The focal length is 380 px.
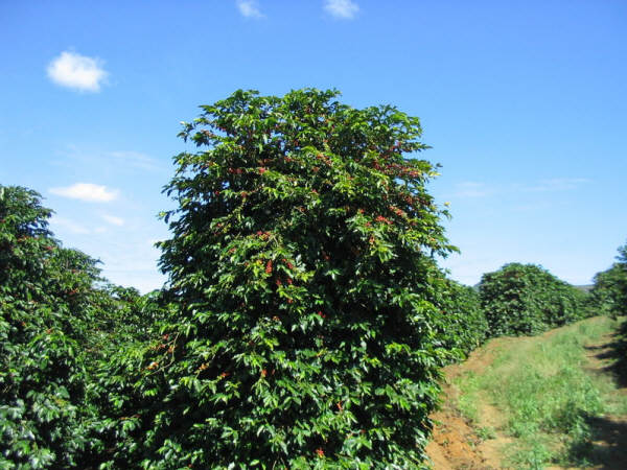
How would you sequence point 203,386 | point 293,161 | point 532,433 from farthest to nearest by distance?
1. point 532,433
2. point 293,161
3. point 203,386

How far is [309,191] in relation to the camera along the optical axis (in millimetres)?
4863

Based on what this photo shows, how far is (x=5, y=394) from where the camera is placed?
5.19m

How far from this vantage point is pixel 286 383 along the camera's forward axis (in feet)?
13.9

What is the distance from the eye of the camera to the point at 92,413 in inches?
227

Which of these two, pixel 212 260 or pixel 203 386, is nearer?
pixel 203 386

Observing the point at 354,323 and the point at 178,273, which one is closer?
the point at 354,323

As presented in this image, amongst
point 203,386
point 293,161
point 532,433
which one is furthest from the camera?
point 532,433

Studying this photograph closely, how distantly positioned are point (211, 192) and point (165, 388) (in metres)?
2.80

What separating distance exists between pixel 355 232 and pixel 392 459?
9.27ft

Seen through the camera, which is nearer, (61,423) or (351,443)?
(351,443)

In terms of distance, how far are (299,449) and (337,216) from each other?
2.73 meters

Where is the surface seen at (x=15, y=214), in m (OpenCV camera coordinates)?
(-4.57, -0.31, 5.87)

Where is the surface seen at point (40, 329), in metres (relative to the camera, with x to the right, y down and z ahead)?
(-3.99, 1.38, 5.60)

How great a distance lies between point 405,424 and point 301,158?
3.71 metres

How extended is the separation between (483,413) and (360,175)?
863cm

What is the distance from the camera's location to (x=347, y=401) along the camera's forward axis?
14.8 ft

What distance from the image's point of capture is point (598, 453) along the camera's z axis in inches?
283

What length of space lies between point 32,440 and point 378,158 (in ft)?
19.8

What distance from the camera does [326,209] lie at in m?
4.88

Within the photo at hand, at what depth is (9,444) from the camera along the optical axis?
4910 millimetres

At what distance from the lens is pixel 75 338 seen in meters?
6.50

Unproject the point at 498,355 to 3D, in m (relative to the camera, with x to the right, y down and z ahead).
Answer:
(7.28, 4.74, 15.03)
